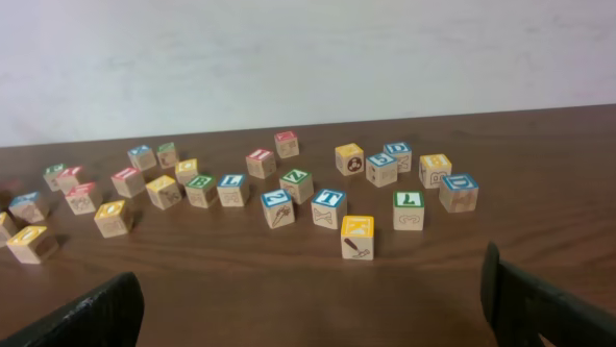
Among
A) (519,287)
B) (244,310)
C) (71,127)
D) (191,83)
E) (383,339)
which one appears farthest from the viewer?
(71,127)

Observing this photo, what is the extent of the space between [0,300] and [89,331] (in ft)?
1.245

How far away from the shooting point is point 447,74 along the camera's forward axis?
555mm

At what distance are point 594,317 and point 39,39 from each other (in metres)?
0.786

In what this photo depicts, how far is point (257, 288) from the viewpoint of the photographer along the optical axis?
31.1 centimetres

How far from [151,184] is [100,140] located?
0.335 m

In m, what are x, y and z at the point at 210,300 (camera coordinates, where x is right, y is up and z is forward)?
(-0.089, -0.115, 0.304)

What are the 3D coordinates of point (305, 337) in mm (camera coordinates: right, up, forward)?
(-2, -128, 264)

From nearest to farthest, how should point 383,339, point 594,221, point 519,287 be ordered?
1. point 519,287
2. point 383,339
3. point 594,221

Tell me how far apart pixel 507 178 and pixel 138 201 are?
1.575 ft

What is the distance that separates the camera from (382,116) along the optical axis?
0.604m

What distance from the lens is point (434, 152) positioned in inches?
19.14

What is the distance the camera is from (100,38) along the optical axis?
574 millimetres

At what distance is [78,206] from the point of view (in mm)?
444

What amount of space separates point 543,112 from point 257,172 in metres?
0.478

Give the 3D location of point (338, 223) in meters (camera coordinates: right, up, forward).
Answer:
(0.032, -0.054, 0.364)

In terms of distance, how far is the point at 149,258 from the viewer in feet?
1.181

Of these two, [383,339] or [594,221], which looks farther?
[594,221]

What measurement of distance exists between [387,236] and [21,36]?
0.702 meters

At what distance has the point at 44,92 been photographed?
637 mm

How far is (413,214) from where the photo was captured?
343 mm

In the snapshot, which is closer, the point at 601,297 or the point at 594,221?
the point at 601,297

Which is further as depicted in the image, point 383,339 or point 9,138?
point 9,138
